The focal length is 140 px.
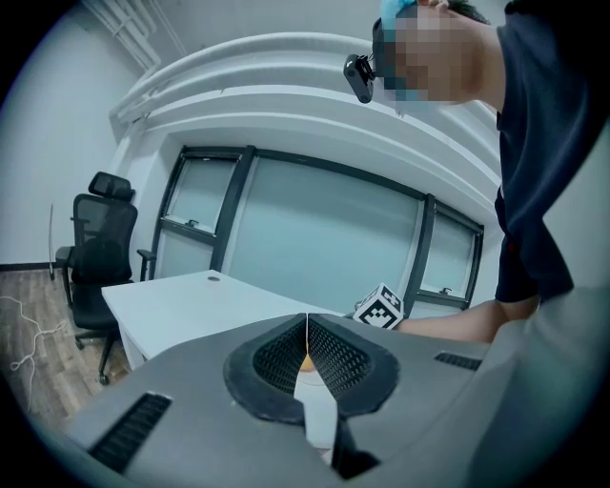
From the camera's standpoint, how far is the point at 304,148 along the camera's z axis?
41.11 inches

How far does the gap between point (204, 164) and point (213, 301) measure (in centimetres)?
149.9

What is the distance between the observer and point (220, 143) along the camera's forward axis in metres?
1.136

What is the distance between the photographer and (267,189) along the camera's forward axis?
3.964 ft

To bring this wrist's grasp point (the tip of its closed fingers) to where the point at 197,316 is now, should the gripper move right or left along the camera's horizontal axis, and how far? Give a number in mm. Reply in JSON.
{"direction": "left", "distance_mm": 351}

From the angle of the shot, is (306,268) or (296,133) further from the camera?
(306,268)

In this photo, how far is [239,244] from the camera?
120.8cm

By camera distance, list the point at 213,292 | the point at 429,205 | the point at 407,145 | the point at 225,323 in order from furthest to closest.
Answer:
1. the point at 429,205
2. the point at 407,145
3. the point at 213,292
4. the point at 225,323

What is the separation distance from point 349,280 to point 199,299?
1.051 meters

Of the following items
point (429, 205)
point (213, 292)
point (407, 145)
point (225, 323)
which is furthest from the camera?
point (429, 205)

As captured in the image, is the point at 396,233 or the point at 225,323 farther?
the point at 396,233

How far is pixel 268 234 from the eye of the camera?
119.8cm

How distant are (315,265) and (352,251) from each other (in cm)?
33.3

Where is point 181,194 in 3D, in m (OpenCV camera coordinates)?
(-1.374, -0.532, 1.245)

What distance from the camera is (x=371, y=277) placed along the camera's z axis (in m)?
1.158

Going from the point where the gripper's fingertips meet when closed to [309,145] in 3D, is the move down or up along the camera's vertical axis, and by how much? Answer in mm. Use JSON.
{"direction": "up", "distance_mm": 813}

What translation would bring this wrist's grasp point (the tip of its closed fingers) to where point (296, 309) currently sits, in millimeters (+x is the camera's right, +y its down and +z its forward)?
(-55, 272, 558)

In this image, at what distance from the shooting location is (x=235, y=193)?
3.675 ft

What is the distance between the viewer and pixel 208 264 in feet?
3.942

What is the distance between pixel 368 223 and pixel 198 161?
1868 millimetres

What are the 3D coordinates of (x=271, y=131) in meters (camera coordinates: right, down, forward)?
(-0.263, -0.836, 0.895)

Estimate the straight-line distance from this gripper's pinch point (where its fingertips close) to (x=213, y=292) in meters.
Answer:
0.630

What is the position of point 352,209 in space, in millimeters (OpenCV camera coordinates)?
(389, -290, 1176)

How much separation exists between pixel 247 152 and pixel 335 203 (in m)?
0.933

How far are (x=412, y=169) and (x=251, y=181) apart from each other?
4.399ft

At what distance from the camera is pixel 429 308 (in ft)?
3.641

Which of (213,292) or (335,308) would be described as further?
(335,308)
